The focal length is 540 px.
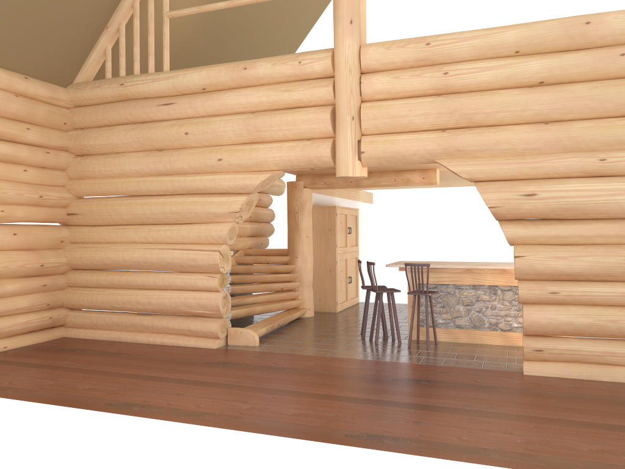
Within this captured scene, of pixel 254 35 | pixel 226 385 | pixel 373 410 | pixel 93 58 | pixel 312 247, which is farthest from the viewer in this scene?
pixel 254 35

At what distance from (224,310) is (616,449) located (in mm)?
5683

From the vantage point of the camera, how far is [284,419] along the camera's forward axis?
17.1 feet

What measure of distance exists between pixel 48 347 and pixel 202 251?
294 centimetres

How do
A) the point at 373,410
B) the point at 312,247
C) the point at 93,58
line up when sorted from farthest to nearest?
1. the point at 312,247
2. the point at 93,58
3. the point at 373,410

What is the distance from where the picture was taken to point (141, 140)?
900 centimetres

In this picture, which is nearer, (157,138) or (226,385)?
(226,385)

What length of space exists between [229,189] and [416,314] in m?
3.70

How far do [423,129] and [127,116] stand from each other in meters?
5.00

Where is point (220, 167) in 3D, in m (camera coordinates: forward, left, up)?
(8.49, 1.44, 1.06)

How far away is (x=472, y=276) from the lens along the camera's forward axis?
8.73 meters

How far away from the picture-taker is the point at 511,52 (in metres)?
7.05

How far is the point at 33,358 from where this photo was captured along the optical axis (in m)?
7.91

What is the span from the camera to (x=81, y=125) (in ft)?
31.5

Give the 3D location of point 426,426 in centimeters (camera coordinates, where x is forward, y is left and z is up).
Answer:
(502, -106, -178)

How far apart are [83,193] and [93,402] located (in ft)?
15.8

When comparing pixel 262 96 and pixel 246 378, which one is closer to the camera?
pixel 246 378

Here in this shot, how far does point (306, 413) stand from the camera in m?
5.42

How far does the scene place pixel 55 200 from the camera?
931cm

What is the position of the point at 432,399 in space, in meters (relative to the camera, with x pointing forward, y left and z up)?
(5.84, -1.29, -1.77)

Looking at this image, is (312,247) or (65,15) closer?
(65,15)

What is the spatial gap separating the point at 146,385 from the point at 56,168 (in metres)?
4.79

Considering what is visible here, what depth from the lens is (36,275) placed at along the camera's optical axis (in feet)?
29.6
